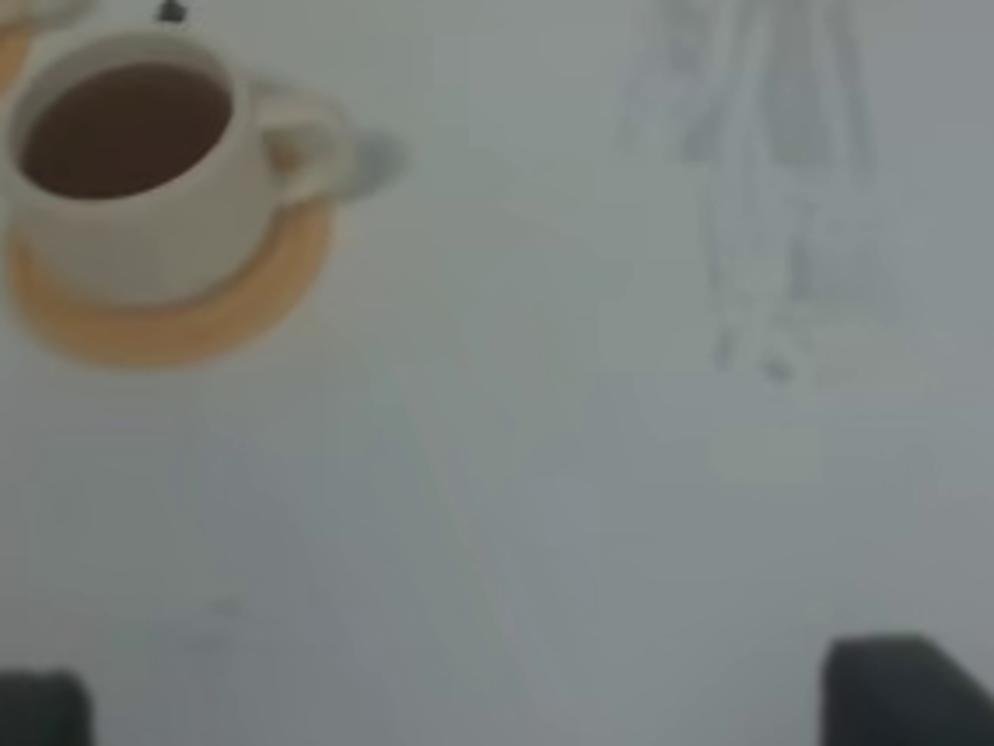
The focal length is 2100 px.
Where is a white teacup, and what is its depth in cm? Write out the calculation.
Location: (152, 187)
Opposite edges: (35, 257), (251, 79)
Span in the image = sqrt((251 - 35)^2 + (257 - 79)^2) = 280 px
Physical span: about 5.9 cm
Distance from the camera = focal length * physical span / span in the image = 2100 * 5.9 / 280 = 44.2 cm
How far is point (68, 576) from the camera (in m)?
0.417
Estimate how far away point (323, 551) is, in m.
0.413
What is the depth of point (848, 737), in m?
0.108
